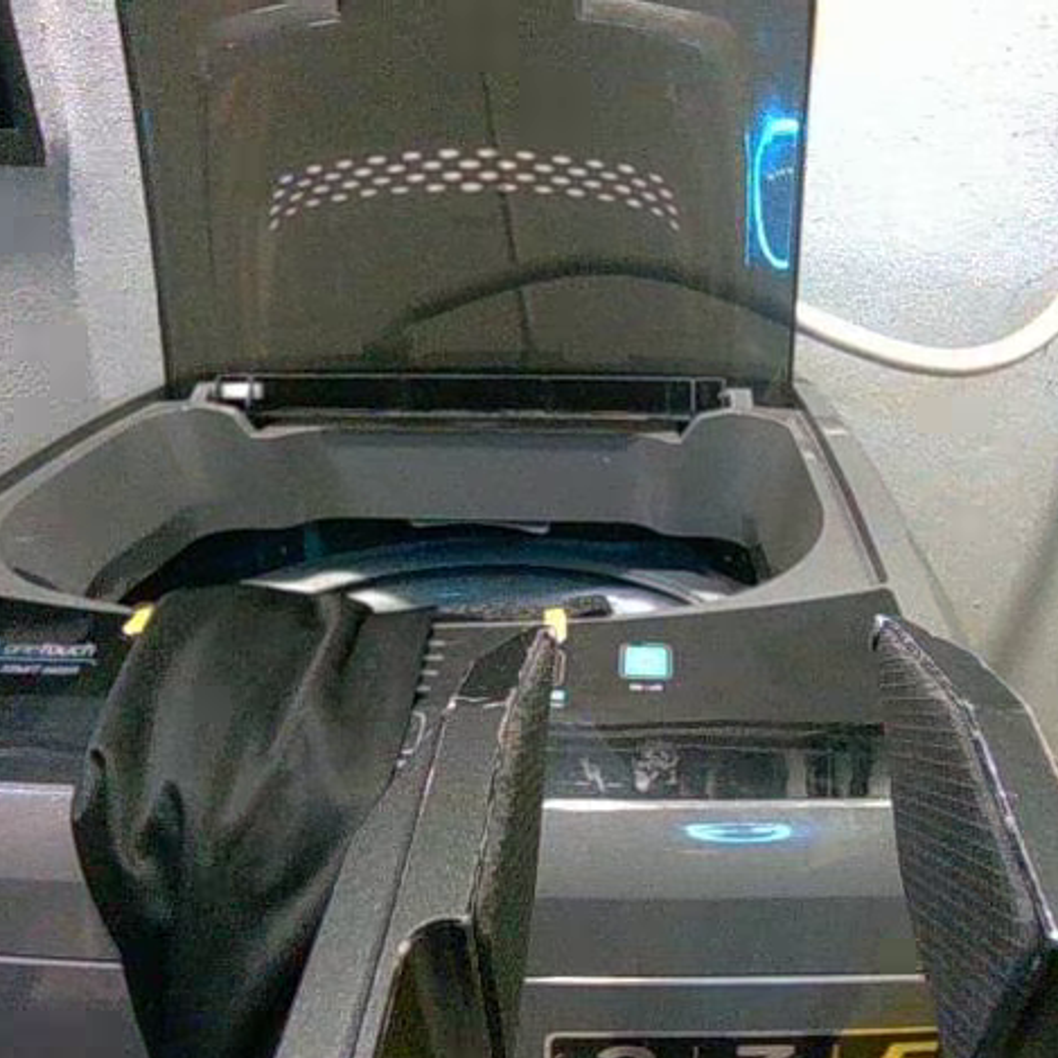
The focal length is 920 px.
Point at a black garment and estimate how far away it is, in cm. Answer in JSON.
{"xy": [258, 711], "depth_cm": 30.2}
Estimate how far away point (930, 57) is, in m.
0.712
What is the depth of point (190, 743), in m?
0.292
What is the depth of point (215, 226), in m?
0.617
